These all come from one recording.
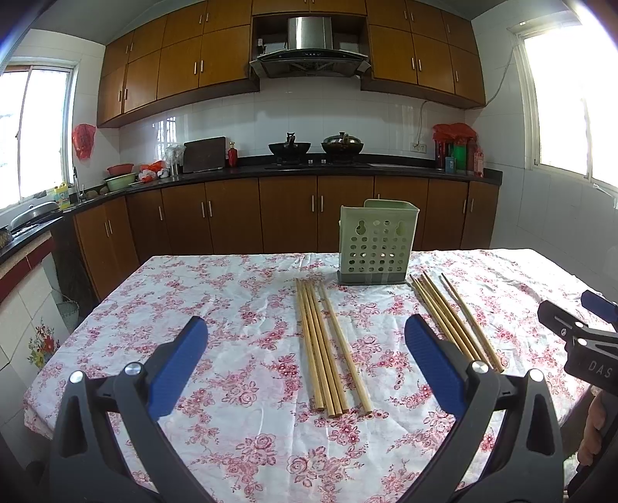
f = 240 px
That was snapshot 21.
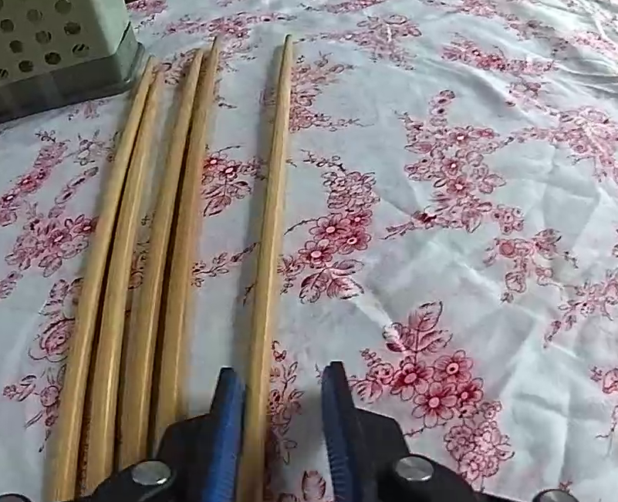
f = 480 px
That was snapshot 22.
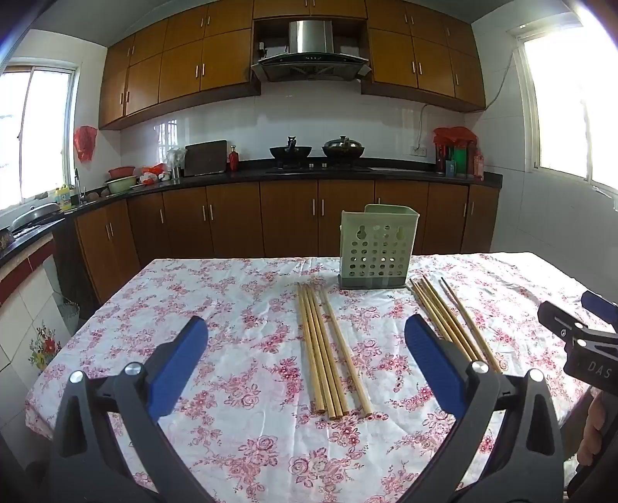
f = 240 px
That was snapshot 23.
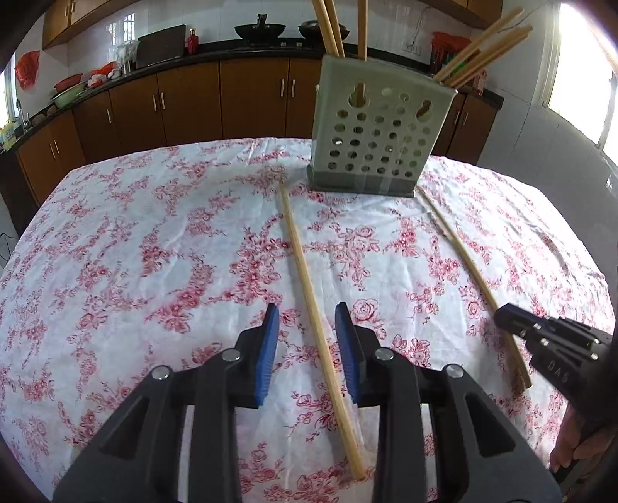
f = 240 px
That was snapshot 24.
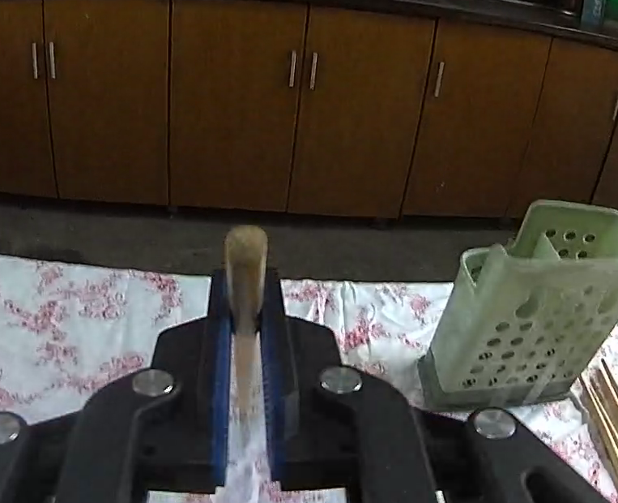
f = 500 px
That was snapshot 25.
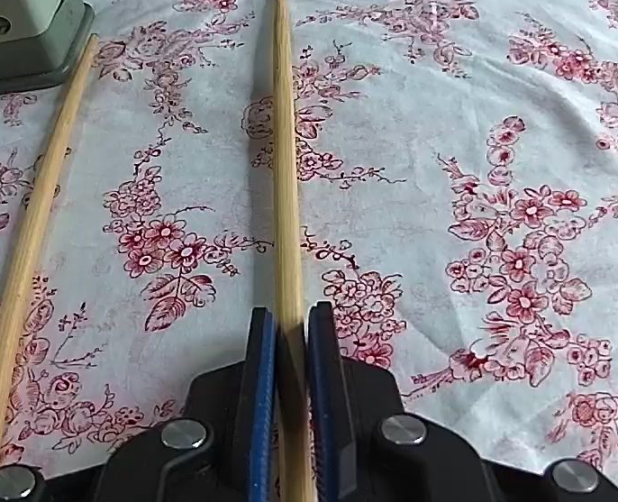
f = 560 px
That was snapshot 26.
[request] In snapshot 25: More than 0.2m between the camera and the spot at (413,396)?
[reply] Yes
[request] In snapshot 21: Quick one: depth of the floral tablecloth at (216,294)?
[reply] 0.39m
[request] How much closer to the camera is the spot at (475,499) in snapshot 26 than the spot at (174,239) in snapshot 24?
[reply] 0.12m
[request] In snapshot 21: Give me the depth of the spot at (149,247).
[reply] 1.63m
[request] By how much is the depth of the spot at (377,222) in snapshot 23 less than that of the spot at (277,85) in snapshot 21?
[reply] 1.32m
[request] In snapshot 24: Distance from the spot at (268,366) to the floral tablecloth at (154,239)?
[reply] 0.17m
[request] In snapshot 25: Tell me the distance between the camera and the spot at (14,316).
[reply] 0.35m
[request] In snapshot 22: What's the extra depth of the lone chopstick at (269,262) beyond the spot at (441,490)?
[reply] 0.08m
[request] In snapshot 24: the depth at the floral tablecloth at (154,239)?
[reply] 0.18m
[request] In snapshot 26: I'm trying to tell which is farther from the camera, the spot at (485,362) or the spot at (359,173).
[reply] The spot at (359,173)
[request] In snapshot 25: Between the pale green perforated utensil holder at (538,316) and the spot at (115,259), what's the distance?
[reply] 1.30m
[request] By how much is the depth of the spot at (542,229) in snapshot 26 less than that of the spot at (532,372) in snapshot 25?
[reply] 0.18m
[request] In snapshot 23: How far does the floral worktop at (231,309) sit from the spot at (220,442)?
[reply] 0.23m
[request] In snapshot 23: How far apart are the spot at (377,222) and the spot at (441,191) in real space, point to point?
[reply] 1.47m
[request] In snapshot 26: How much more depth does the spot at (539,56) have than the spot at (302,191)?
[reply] 0.03m
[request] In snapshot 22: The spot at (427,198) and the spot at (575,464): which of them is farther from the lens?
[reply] The spot at (427,198)
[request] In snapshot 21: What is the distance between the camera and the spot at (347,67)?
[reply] 1.43m
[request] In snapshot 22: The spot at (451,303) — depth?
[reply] 0.14m
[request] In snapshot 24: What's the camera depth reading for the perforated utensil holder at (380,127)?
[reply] 0.20m
